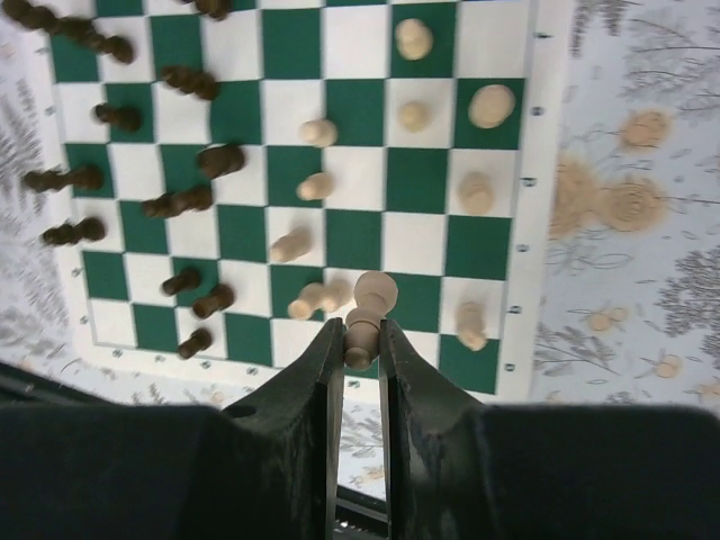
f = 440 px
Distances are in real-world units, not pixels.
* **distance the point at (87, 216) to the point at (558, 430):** 351 millimeters.
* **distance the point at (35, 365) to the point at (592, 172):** 430 millimeters.
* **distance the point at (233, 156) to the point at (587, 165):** 199 millimeters.
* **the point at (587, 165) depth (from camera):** 236 millimeters.
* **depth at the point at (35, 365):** 356 millimeters.
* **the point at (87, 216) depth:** 308 millimeters.
